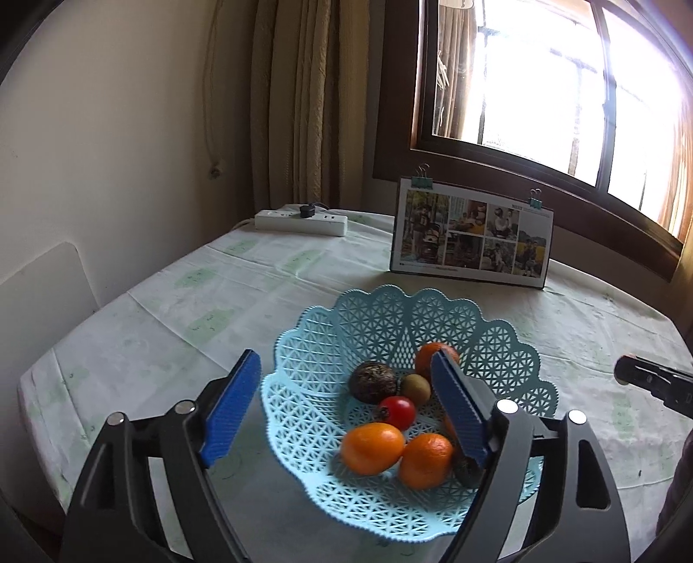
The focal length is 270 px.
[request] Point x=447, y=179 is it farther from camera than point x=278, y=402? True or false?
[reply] True
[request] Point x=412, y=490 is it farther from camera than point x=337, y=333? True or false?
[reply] False
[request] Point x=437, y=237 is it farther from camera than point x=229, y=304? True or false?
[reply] True
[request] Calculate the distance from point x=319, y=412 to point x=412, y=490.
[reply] 8.9 cm
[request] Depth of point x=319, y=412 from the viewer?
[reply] 18.0 cm
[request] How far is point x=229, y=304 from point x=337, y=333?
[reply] 15.3 cm
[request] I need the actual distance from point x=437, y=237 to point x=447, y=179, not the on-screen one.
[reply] 47.0 cm
